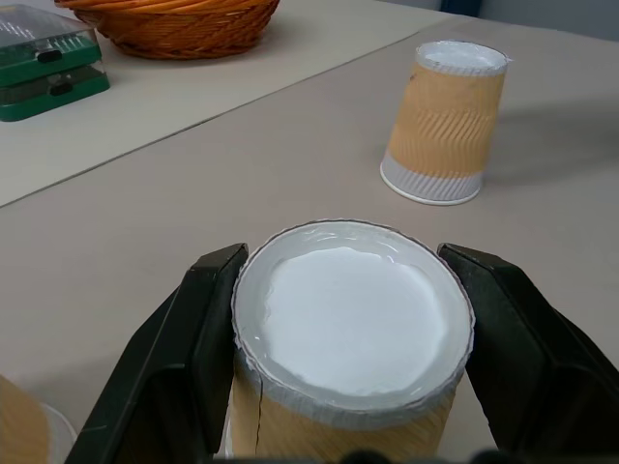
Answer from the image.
Input: What distance is there between the point at (x=432, y=153) and the point at (x=267, y=179)? I need it in inches. No need to be exact.
Output: 4
Input: Order the point at (x=89, y=154) and the point at (x=432, y=153) by distance to the camera: which is closest?
Output: point at (x=432, y=153)
Input: Is the point at (x=447, y=18) less than 40 in away from where the picture was taken? Write 1 for yes and 0 for no.
Output: 1
Input: At what distance from the camera does the point at (x=310, y=361) appear? I need it in inches. No need to be exact.
Output: 3
Input: From the camera's point of view, is the point at (x=18, y=284) more than 4 in away? Write 1 for yes and 0 for no.
Output: 1
Input: Next, the distance between the point at (x=447, y=18) and the point at (x=89, y=154). I need it in inches. No need to be exact.
Output: 24
Input: Guess how far the point at (x=71, y=221) is from the lens. I need it in inches. No need to be exact.
Output: 9
